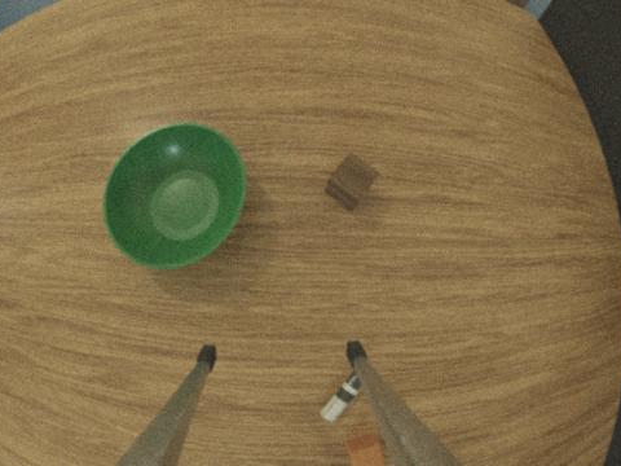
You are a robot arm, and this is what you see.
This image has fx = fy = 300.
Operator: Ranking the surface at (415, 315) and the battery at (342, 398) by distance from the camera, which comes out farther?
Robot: My answer is the surface at (415, 315).
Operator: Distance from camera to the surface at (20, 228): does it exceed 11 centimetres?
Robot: Yes.
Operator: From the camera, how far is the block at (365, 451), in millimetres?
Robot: It's about 197 millimetres away.
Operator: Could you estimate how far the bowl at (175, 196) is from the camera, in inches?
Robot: 10.0 inches.
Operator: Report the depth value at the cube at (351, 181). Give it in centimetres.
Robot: The cube at (351, 181) sits about 24.0 centimetres away.
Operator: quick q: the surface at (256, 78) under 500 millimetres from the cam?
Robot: Yes.
